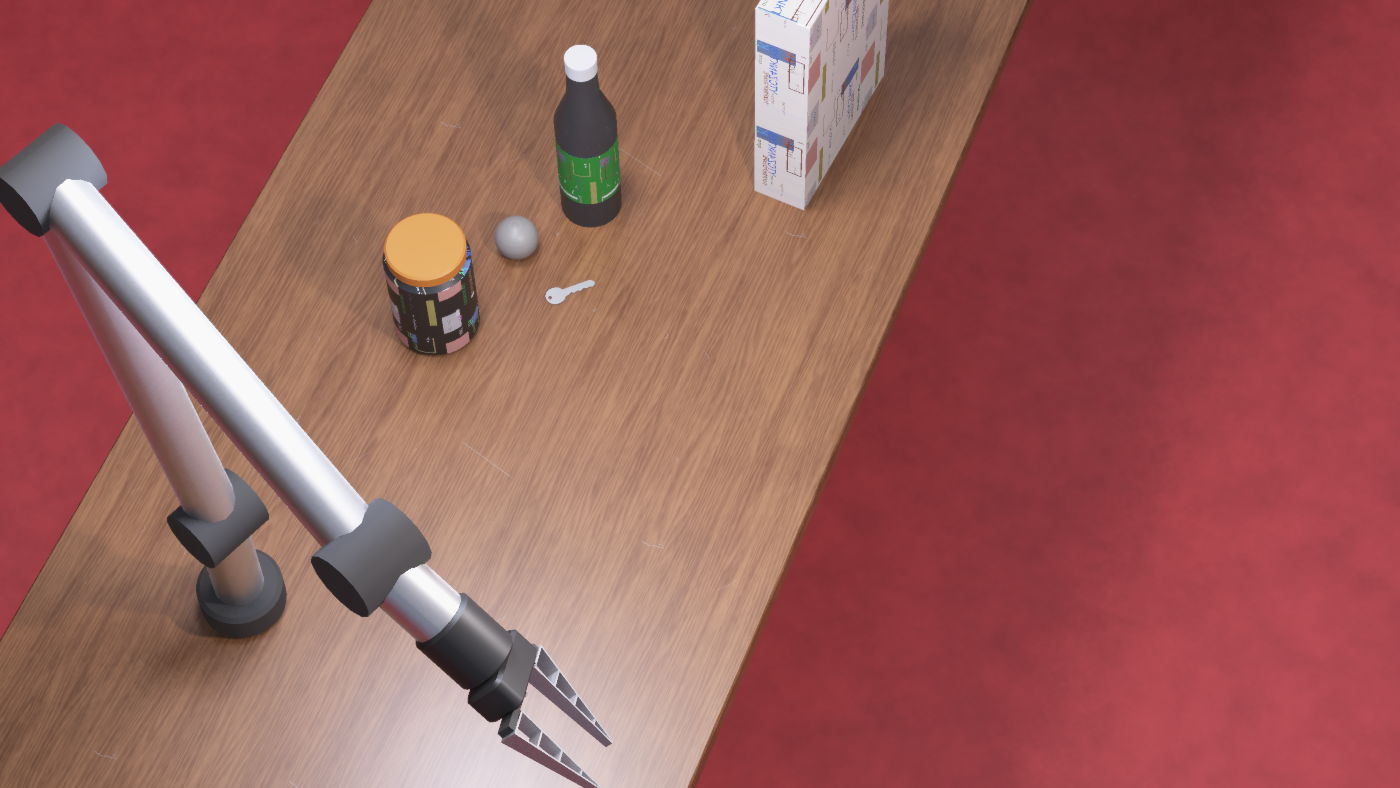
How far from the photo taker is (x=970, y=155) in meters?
3.886

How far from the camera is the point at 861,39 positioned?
9.205ft

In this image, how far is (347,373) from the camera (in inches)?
109.01

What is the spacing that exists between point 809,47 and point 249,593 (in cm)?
70.6

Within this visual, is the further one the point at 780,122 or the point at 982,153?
the point at 982,153

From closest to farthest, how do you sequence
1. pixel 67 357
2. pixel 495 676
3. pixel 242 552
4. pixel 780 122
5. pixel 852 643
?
1. pixel 495 676
2. pixel 242 552
3. pixel 780 122
4. pixel 852 643
5. pixel 67 357

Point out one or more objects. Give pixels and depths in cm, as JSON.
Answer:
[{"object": "box", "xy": [811, 87], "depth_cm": 270.3}, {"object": "key", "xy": [563, 293], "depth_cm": 281.0}]

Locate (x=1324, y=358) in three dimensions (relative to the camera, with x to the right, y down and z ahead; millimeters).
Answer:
(800, -45, 3712)

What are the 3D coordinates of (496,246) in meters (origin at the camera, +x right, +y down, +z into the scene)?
(-0.198, -0.143, 2.820)

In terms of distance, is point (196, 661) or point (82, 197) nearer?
point (82, 197)

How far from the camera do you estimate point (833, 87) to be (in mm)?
2778

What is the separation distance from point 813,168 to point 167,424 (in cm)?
75.0

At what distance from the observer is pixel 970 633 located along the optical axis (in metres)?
3.513

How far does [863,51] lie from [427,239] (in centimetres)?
47.6

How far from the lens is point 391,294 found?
2.716 m

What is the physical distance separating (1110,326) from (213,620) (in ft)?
4.991

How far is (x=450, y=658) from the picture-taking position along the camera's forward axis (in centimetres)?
211.9

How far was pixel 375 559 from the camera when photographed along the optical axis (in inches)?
81.89
